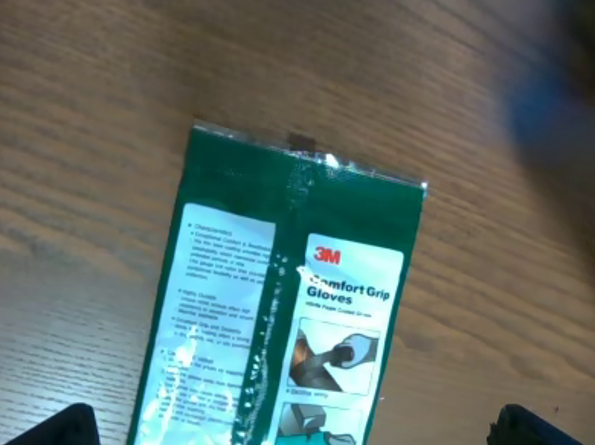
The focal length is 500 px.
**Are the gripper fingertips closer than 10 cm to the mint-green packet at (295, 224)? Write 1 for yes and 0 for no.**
0

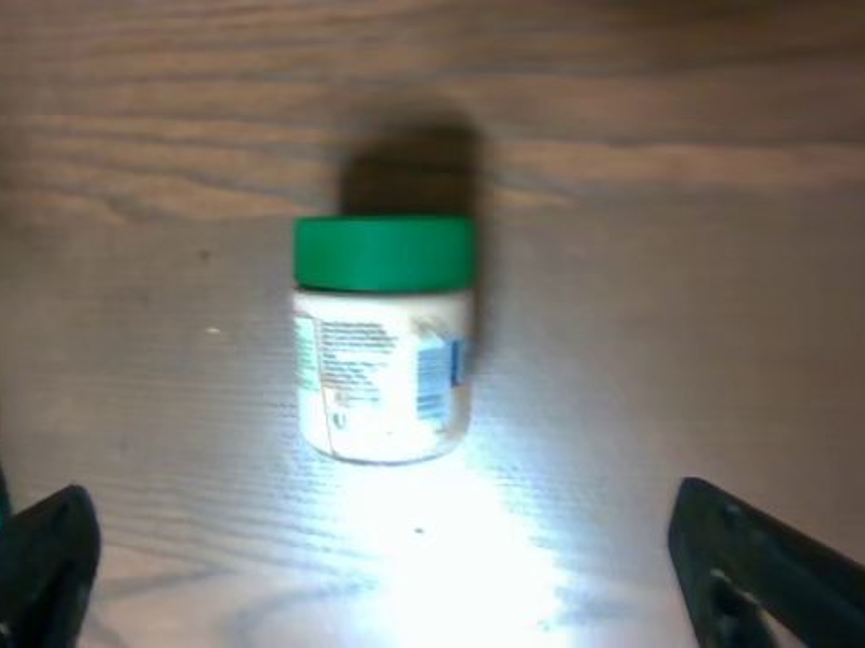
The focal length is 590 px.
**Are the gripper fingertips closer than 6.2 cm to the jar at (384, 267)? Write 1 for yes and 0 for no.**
0

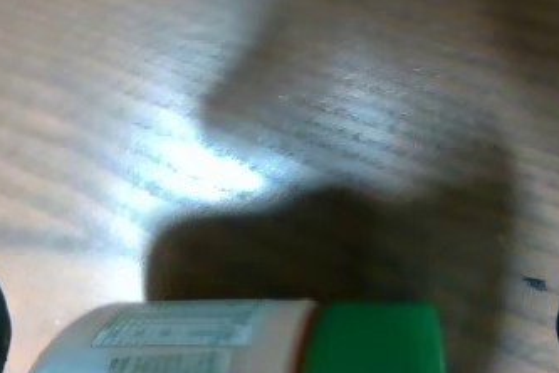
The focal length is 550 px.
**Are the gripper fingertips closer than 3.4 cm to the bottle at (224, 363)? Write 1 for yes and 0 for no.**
1

